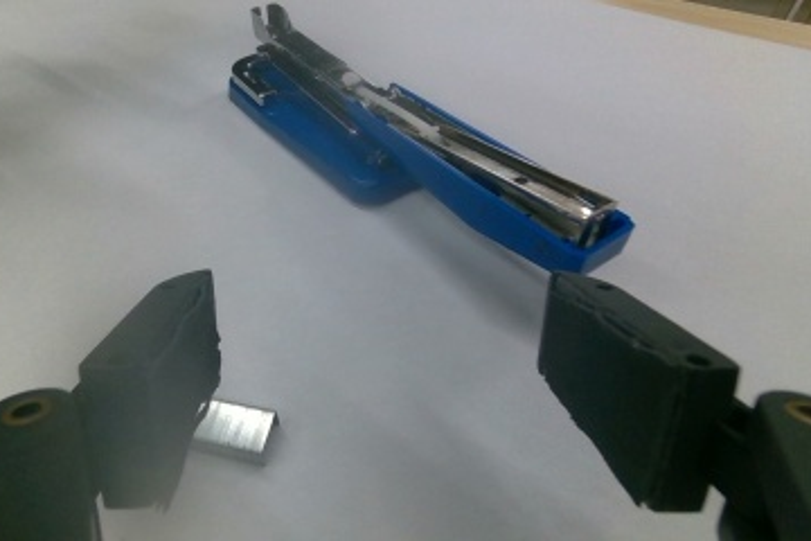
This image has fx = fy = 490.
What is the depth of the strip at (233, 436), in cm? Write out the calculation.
Real span ≈ 1.3 cm
Edges: (228, 455), (242, 407)
Span in the image = √((242 − 228)² + (455 − 407)²) = 50 px
Depth = focal length × real span ÷ span in the image = 490 × 1.3 ÷ 50 = 12.7 cm
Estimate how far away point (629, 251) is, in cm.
17.6
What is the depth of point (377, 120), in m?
0.188
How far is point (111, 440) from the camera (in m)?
0.067
